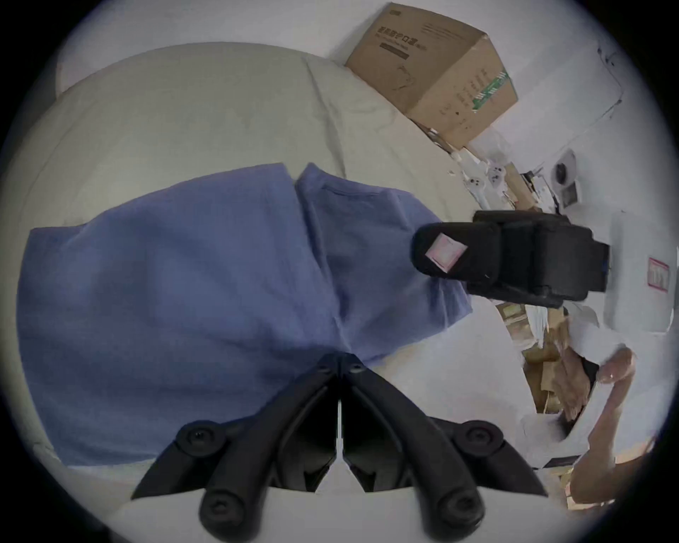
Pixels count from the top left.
Of the spot at pixel (169, 261) and the spot at pixel (301, 126), which is a longer way from the camera? Tell me briefly.
Answer: The spot at pixel (301, 126).
Of the spot at pixel (444, 358) and the spot at pixel (349, 282), which is a longer way from the camera? Tell me briefly.
Answer: The spot at pixel (444, 358).
Now find how far the spot at pixel (439, 397) is from the spot at pixel (301, 126). Measure in centimeters. Tell me briefly.
Answer: About 36.3 centimetres.
Find the depth of the spot at pixel (439, 397). Measure in centimeters. Tell me briefly.
Answer: It's 15.7 centimetres away.
What distance separates the spot at pixel (396, 351) from the camera in centimeters? Tell me briefly.
Answer: That's 15.5 centimetres.
Estimate depth: the spot at pixel (373, 361). Measure in centimeters. Tell me briefly.
Answer: That's 14.2 centimetres.
Estimate how far the spot at pixel (169, 261) lies from the spot at pixel (396, 351) in the physical scene. Measure in centimeters. Tell me briefly.
Answer: ~17.4 centimetres
